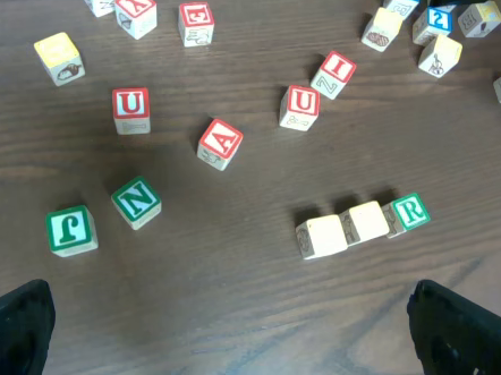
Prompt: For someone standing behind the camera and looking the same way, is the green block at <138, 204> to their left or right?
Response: left

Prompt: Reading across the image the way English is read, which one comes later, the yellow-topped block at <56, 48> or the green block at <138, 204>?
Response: the green block

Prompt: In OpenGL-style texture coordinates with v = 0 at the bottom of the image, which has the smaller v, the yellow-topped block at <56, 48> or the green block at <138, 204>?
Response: the green block

